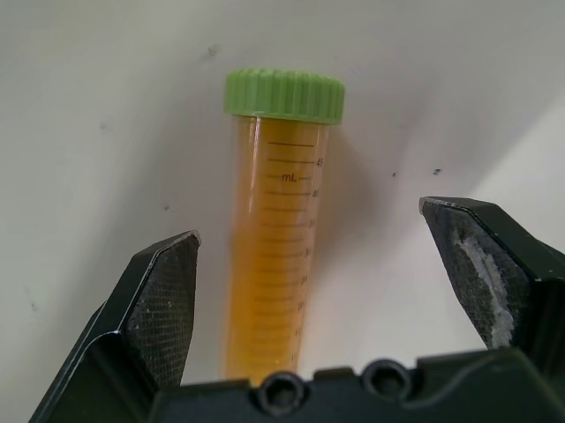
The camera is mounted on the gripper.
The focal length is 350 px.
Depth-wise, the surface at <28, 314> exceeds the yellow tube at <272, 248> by 41 millimetres.
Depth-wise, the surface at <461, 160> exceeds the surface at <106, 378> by 51 millimetres.
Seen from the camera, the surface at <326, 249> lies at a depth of 121 millimetres.
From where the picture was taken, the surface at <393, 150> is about 112 millimetres away.
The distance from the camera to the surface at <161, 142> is 117 millimetres.
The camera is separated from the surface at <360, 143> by 112 millimetres.
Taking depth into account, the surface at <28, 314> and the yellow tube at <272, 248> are 112 millimetres apart.
